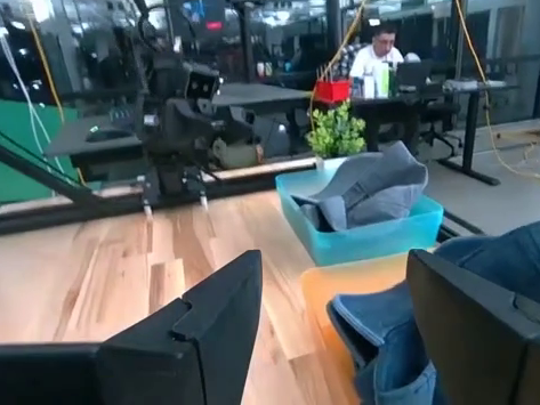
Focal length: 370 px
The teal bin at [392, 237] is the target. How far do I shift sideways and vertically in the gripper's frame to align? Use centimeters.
Right: 10 centimeters, down: 16 centimeters.
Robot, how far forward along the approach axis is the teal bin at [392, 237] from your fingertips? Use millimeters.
Around 346 millimeters.
